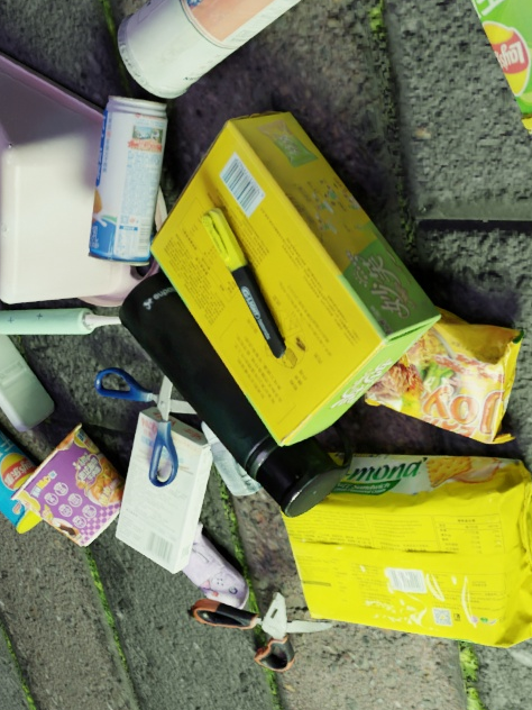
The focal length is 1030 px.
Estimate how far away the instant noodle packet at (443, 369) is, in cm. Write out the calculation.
Opposite edges: (369, 389), (512, 437)
Physical span ≈ 11.8 cm
Span in the image = √((512 − 369)² + (437 − 389)²) = 151 px
Distance from the camera = focal length × physical span ÷ span in the image = 1030 × 11.8 ÷ 151 = 80.5 cm
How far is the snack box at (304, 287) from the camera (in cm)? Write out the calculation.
Opposite edges: (201, 161), (369, 387)
Physical span ≈ 22.0 cm
Span in the image = √((369 − 201)² + (387 − 161)²) = 282 px
Distance from the camera = focal length × physical span ÷ span in the image = 1030 × 22.0 ÷ 282 = 80.4 cm
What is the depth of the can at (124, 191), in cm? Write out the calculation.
Opposite edges: (139, 99), (119, 262)
Physical span ≈ 13.8 cm
Span in the image = √((139 − 119)² + (262 − 99)²) = 164 px
Distance from the camera = focal length × physical span ÷ span in the image = 1030 × 13.8 ÷ 164 = 86.7 cm
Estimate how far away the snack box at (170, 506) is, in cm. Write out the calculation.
Opposite edges: (182, 422), (154, 563)
Physical span ≈ 14.8 cm
Span in the image = √((182 − 154)² + (563 − 422)²) = 144 px
Distance from the camera = focal length × physical span ÷ span in the image = 1030 × 14.8 ÷ 144 = 105.9 cm
